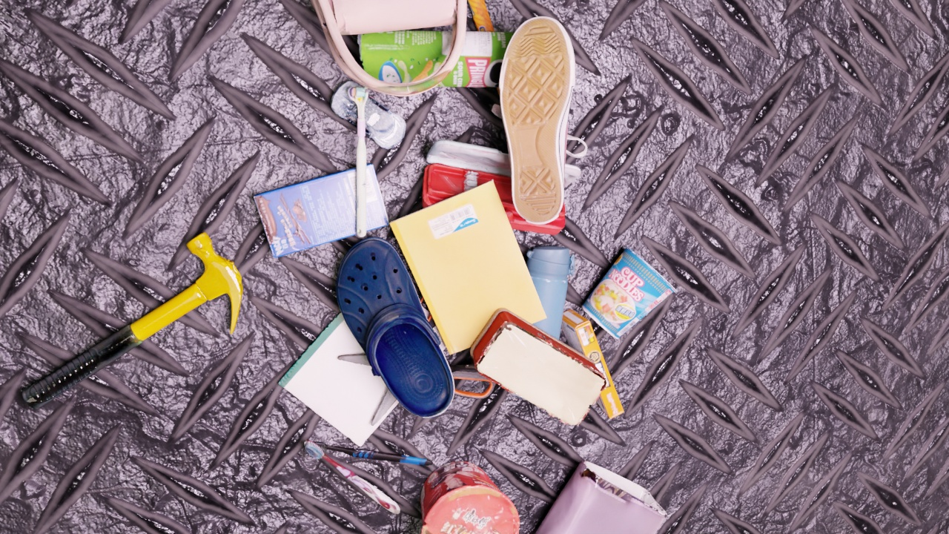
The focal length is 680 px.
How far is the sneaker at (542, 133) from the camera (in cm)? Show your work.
Opposite edges: (537, 16), (537, 224)
Actual size parallel to the image plane ~ 25.4 cm
Apparent size = 224 - 16 = 208 px
Distance = focal length * actual size / apparent size = 680 * 25.4 / 208 = 83.0 cm
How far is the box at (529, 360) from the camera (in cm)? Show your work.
Opposite edges: (480, 334), (595, 403)
Actual size parallel to the image plane ~ 17.8 cm
Apparent size = sqrt((595 - 480)**2 + (403 - 334)**2) = 134 px
Distance = focal length * actual size / apparent size = 680 * 17.8 / 134 = 90.3 cm
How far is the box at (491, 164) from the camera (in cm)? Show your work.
Opposite edges: (422, 178), (565, 208)
Actual size parallel to the image plane ~ 19.2 cm
Apparent size = sqrt((565 - 422)**2 + (208 - 178)**2) = 146 px
Distance = focal length * actual size / apparent size = 680 * 19.2 / 146 = 89.4 cm
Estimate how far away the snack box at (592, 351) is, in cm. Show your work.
Opposite edges: (568, 309), (617, 416)
Actual size parallel to the image plane ~ 17.2 cm
Apparent size = sqrt((617 - 568)**2 + (416 - 309)**2) = 118 px
Distance = focal length * actual size / apparent size = 680 * 17.2 / 118 = 99.1 cm
